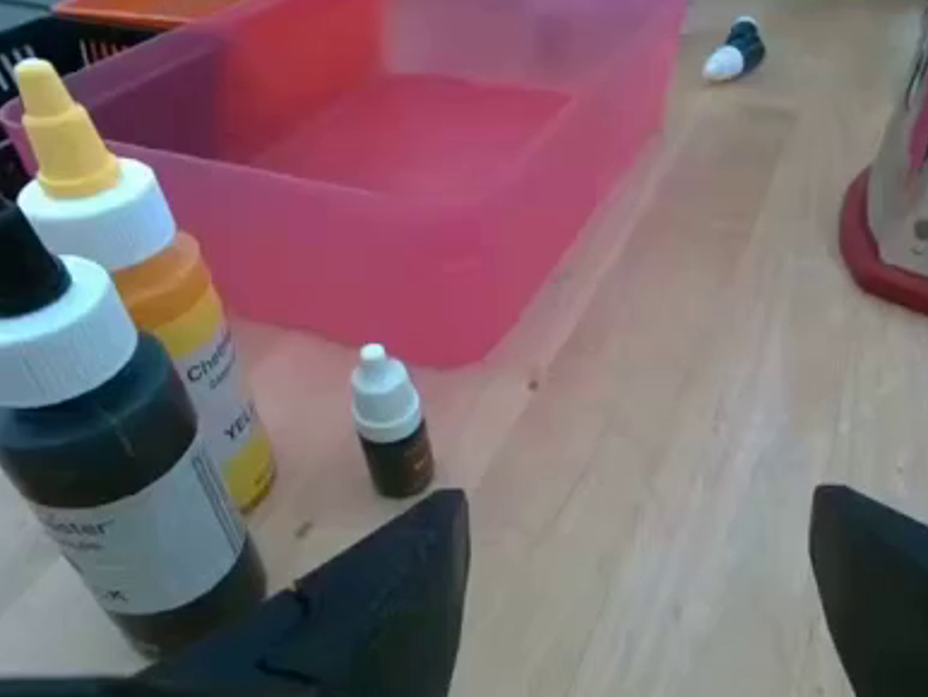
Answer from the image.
Assuming grippers parked at each side edge of the image and the closer one picks things up, will the left gripper pick up the yellow sauce bottle seen at [152, 299]?
Answer:
Yes
If the image were rotated 90 degrees counterclockwise, would the yellow sauce bottle seen at [152, 299] be above or below the tiny dropper bottle seen at [385, 426]?
Answer:
Below
Rotating the picture 90 degrees counterclockwise, which would sit farther right, the yellow sauce bottle seen at [152, 299] or the tiny dropper bottle seen at [385, 426]?
Answer:
The tiny dropper bottle
